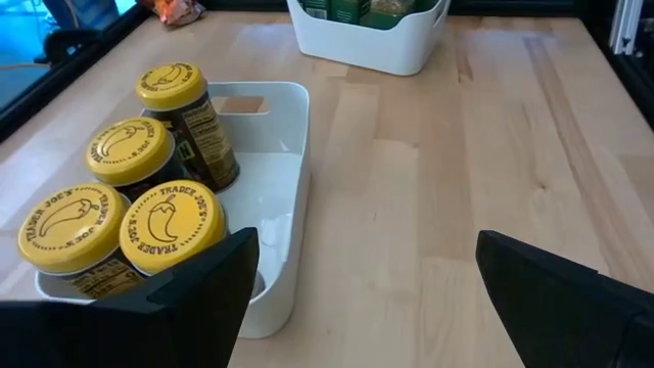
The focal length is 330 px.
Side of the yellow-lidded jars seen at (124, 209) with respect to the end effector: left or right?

Left

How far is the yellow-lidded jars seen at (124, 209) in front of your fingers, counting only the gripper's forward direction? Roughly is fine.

0.06 metres

